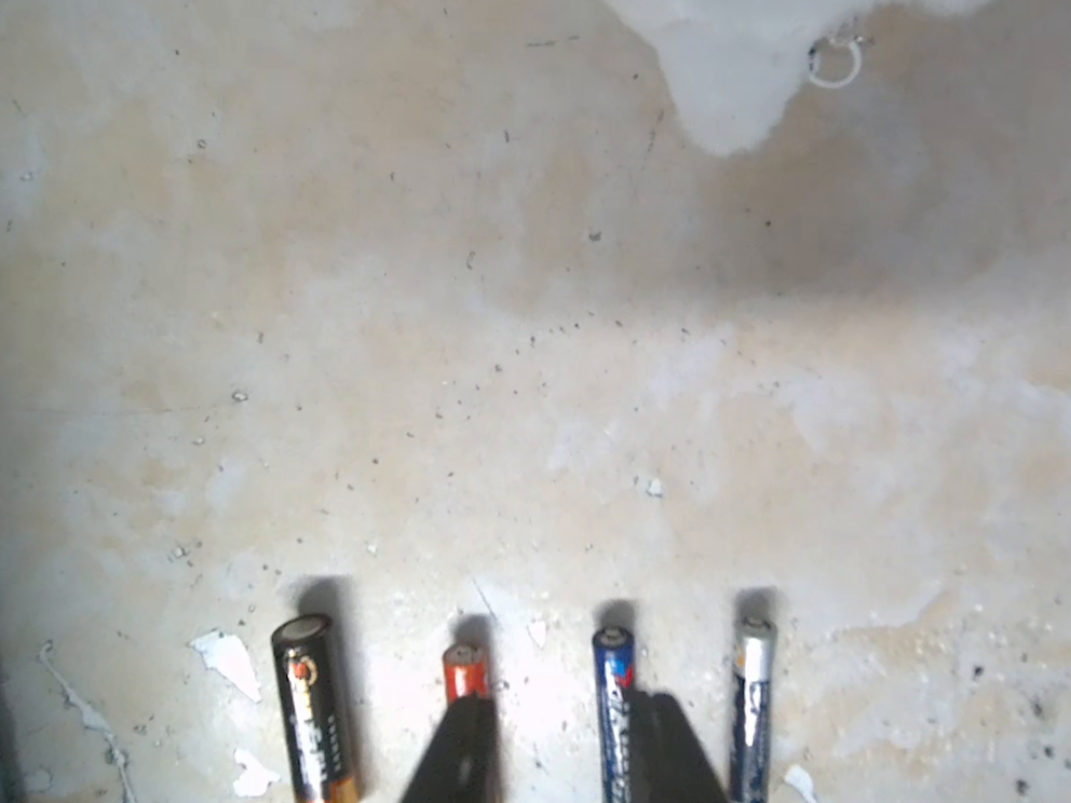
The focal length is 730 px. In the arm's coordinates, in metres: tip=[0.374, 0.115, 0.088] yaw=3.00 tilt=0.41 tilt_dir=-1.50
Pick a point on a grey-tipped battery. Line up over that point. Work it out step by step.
Grey-tipped battery: at (756, 631)
Where the gripper would land: (577, 538)
Error right in the picture ~ 0.040 m
Error up in the picture ~ -0.017 m
Picture right, in the arm's axes = (cos(yaw), sin(yaw)) = (cos(3.00), sin(3.00)) = (-0.990, 0.141)
Picture up, in the arm's axes = (-sin(yaw), cos(yaw)) = (-0.141, -0.990)
Move = error right * picture right + error up * picture up = 0.040 * (-0.990, 0.141) + (-0.017) * (-0.141, -0.990) = (-0.037, 0.022) m
Target = tip + move = (0.374, 0.115) + (-0.037, 0.022) = (0.337, 0.137) m
Distance to move = sqrt((-0.037)**2 + 0.022**2) = 0.043 m
Lined up before the move (within 0.02 m)? 0.043 >= 0.02, so no
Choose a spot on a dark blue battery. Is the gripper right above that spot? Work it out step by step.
Dark blue battery: at (611, 641)
Where the gripper would land: (577, 538)
Error right in the picture ~ 0.008 m
Error up in the picture ~ -0.020 m
Picture right, in the arm's axes = (cos(yaw), sin(yaw)) = (cos(3.00), sin(3.00)) = (-0.990, 0.141)
Picture up, in the arm's axes = (-sin(yaw), cos(yaw)) = (-0.141, -0.990)
Move = error right * picture right + error up * picture up = 0.008 * (-0.990, 0.141) + (-0.020) * (-0.141, -0.990) = (-0.005, 0.021) m
Target = tip + move = (0.374, 0.115) + (-0.005, 0.021) = (0.369, 0.136) m
Distance to move = sqrt((-0.005)**2 + 0.021**2) = 0.022 m
Lined up (within 0.02 m)? 0.022 >= 0.02, so no
